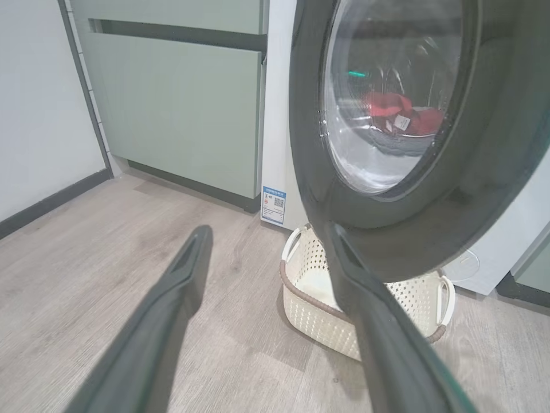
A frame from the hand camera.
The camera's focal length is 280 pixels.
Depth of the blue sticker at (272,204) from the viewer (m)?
0.804m.
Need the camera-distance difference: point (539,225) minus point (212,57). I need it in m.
-0.129m.
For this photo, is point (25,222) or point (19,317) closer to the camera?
Point (19,317).
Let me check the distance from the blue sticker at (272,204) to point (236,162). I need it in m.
0.155m.
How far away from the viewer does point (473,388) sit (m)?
0.519m.
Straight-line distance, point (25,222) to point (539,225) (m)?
1.308m.
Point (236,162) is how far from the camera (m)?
0.798m.
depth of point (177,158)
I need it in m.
0.889m.
